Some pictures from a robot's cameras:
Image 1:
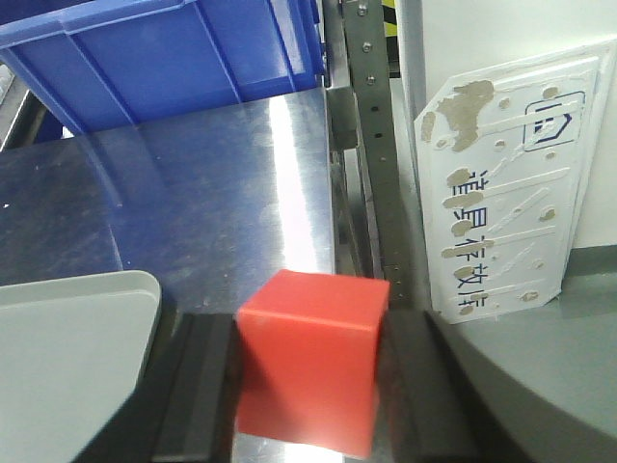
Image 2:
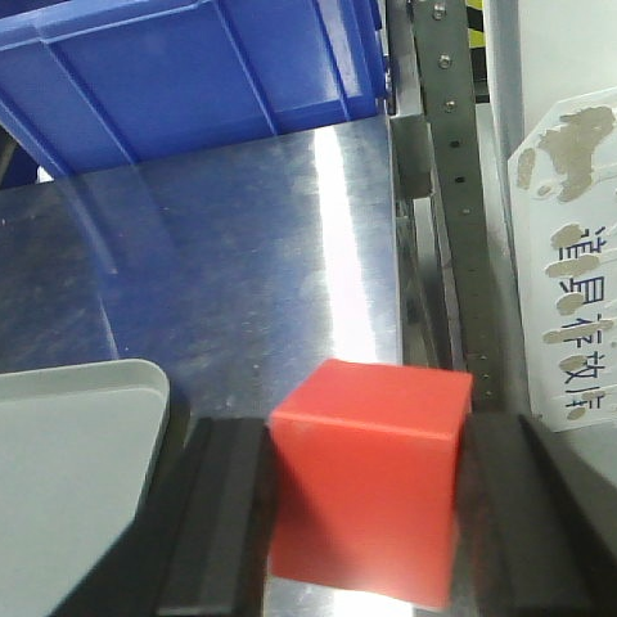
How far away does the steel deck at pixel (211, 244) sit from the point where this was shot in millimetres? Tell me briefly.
Looks like 461 mm.
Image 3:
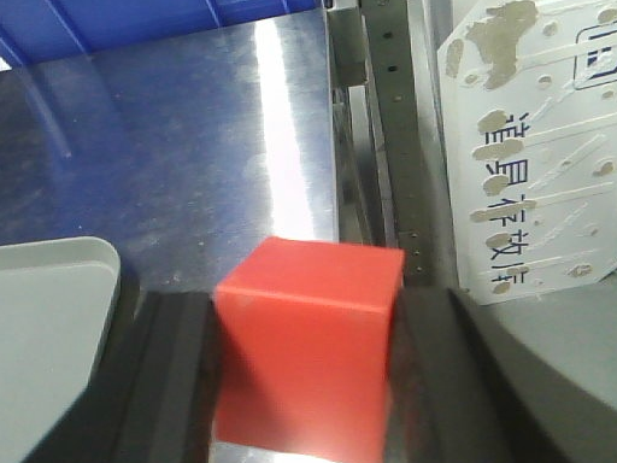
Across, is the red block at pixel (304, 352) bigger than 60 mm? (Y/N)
N
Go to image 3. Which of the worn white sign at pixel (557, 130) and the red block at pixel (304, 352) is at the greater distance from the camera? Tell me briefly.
The worn white sign is further away.
